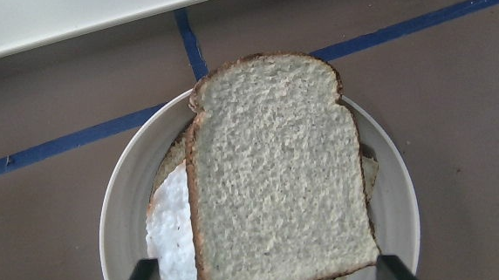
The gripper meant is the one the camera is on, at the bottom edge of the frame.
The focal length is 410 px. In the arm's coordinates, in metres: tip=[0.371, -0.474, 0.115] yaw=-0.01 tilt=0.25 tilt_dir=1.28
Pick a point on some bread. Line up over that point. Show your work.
Bread: pixel (275, 178)
Where the gripper would land: (249, 242)
Offset right in the image ≈ 0.017 m
Offset up in the image ≈ 0.035 m
Image right, in the arm's axes = (cos(yaw), sin(yaw)) = (cos(-0.01), sin(-0.01)) = (1.000, -0.010)
Image up, in the arm's axes = (-sin(yaw), cos(yaw)) = (0.010, 1.000)
Move = offset right × image right + offset up × image up = 0.017 × (1.000, -0.010) + 0.035 × (0.010, 1.000) = (0.017, 0.035) m
Target = tip + move = (0.371, -0.474) + (0.017, 0.035) = (0.388, -0.439) m
Length of the move = √(0.017² + 0.035²) = 0.039 m
Lined up already (within 0.02 m)? 0.039 ≥ 0.02, so no
